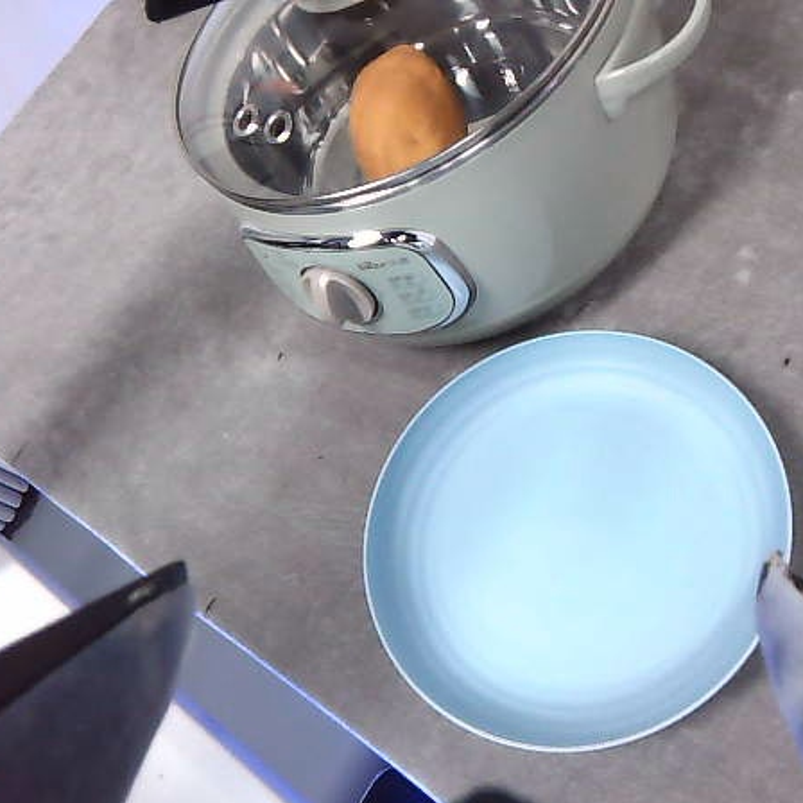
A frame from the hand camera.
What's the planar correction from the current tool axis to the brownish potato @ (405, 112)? 1.4 in left and 2.9 in up, then it's aligned.
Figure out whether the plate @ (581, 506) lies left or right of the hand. Going by the photo, right.
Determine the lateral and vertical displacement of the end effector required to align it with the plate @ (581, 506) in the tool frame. In the gripper's frame, pointing the fingers straight at the plate @ (581, 506) calls for a shift of 2.0 in right and 4.1 in down.
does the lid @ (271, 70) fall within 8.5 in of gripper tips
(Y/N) N
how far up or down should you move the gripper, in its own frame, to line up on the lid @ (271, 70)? The up/down offset of the lid @ (271, 70) from the tool axis, in the gripper's own frame, is 3.7 in up.
